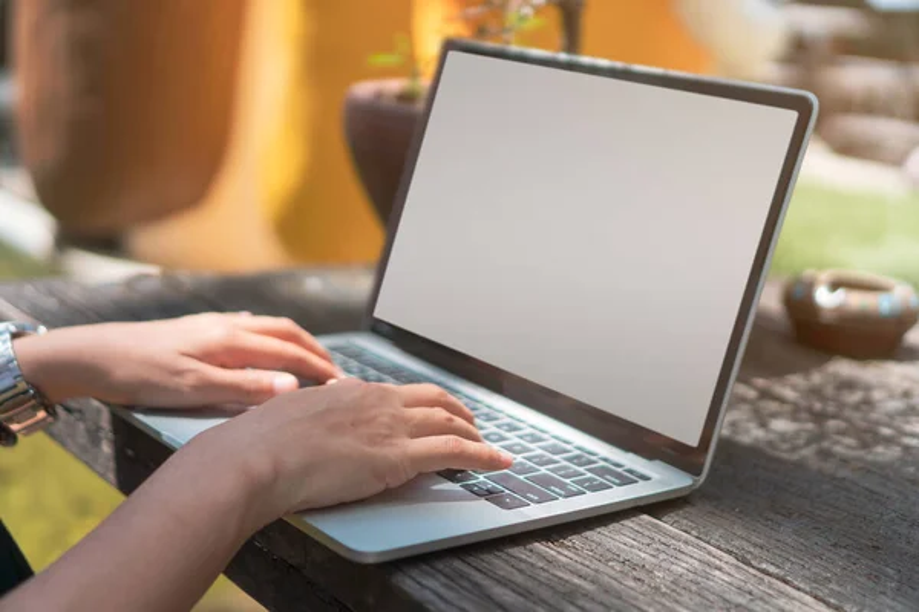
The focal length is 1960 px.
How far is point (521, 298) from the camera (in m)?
1.031
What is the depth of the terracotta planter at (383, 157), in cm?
132.1
